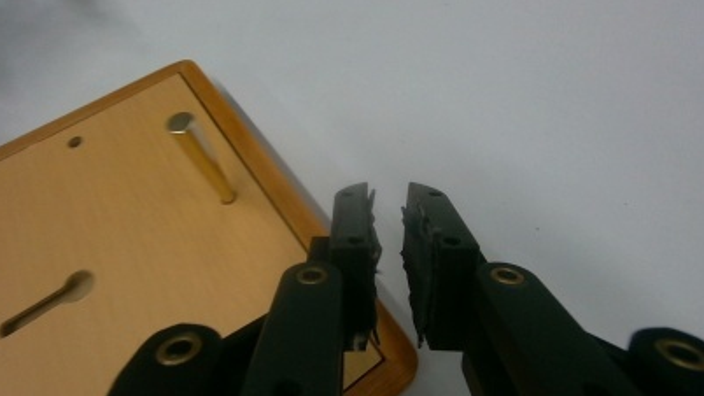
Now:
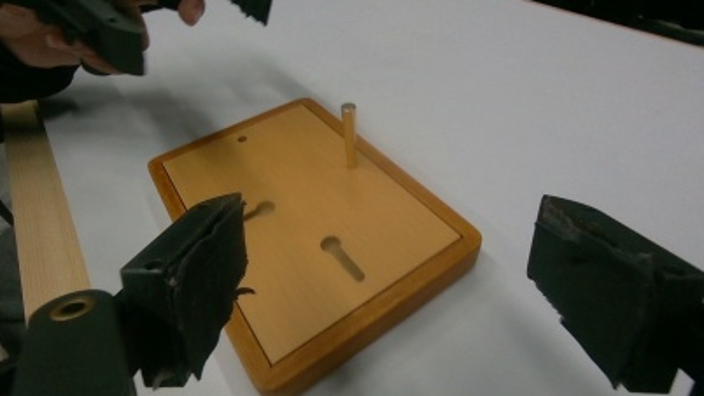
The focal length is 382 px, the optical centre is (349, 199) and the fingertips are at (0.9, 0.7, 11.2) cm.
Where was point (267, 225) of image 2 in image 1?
[72, 318]
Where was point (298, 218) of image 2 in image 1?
[125, 307]
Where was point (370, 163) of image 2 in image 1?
[257, 192]
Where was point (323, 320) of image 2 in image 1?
out of view
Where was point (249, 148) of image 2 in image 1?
[82, 160]
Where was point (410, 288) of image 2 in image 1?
out of view
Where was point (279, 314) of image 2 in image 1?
out of view
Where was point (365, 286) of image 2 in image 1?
out of view
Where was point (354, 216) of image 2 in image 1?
[213, 304]
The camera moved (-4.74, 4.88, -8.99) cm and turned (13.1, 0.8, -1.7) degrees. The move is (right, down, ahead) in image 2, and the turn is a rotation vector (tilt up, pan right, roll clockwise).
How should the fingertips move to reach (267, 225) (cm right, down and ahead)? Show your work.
Same point in image 1: (72, 318)
Lens distortion: small
Corrected for the turn = (72, 318) rotated by (-13.1, -0.8, 1.7) degrees = (29, 415)
Parallax in x = 29 − 267 = -238 px
Pixels from centre = 29 − 349 = -320 px
Depth = (focal length × move right − pixels from centre × move ahead) / parallax = (382 × (-4.74) − (-320) × (-8.99)) / (-238) = (-1810.68 − 2876.8) / (-238) = -4687.48 / (-238) = 19.7 cm
Right of the camera = (x − centre x) × depth / focal length = (267 − 349) × 19.7 / 382 = -4.2 cm
Down from the camera = (y − centre y) × depth / focal length = (225 − 199) × 19.7 / 382 = 1.3 cm
From the fingertips = (right, down, depth) − fingertips = (-4.2, 1.3, 19.7) − (0.9, 0.7, 11.2) = (-5.1, 0.6, 8.5) cm
Between the fingers? no
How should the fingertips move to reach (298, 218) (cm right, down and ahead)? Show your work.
Same point in image 1: (125, 307)
Lens distortion: small
Corrected for the turn = (125, 307) rotated by (-13.1, -0.8, 1.7) degrees = (91, 403)
Parallax in x = 91 − 298 = -207 px
Pixels from centre = 91 − 349 = -258 px
Depth = (focal length × move right − pixels from centre × move ahead) / parallax = (382 × (-4.74) − (-258) × (-8.99)) / (-207) = (-1810.68 − 2319.42) / (-207) = -4130.1 / (-207) = 20.0 cm
Right of the camera = (x − centre x) × depth / focal length = (298 − 349) × 20.0 / 382 = -2.7 cm
Down from the camera = (y − centre y) × depth / focal length = (218 − 199) × 20.0 / 382 = 1.0 cm
From the fingertips = (right, down, depth) − fingertips = (-2.7, 1.0, 20.0) − (0.9, 0.7, 11.2) = (-3.6, 0.3, 8.8) cm
Between the fingers? no
